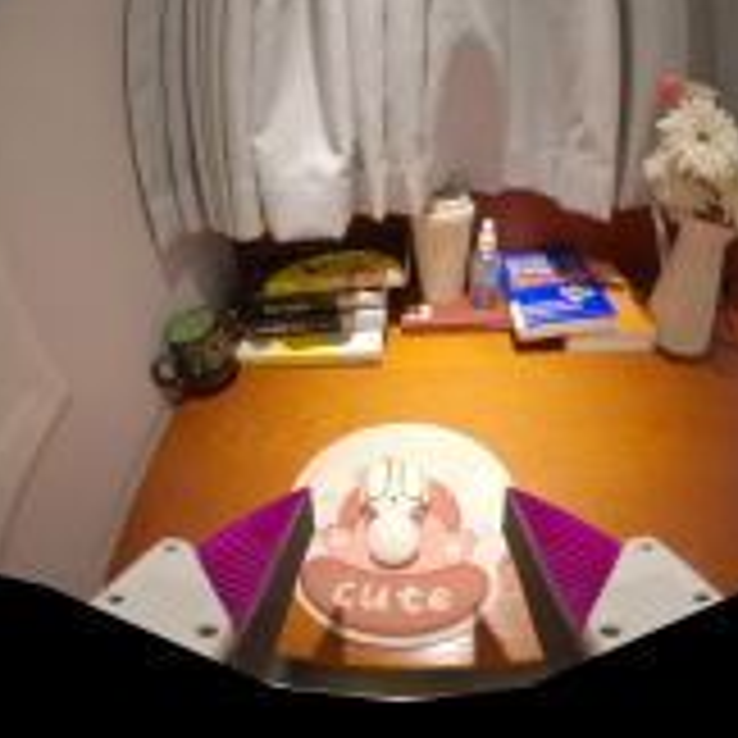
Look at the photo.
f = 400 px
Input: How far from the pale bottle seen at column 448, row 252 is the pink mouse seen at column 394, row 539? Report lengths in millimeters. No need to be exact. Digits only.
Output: 379
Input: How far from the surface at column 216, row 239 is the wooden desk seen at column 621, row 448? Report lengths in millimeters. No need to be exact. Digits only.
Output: 683
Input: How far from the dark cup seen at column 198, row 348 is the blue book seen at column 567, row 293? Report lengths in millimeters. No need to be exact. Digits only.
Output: 514
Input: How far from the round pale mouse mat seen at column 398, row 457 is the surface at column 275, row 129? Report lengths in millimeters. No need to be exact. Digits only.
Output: 381
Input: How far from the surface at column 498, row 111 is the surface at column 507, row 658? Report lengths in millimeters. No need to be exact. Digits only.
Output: 606
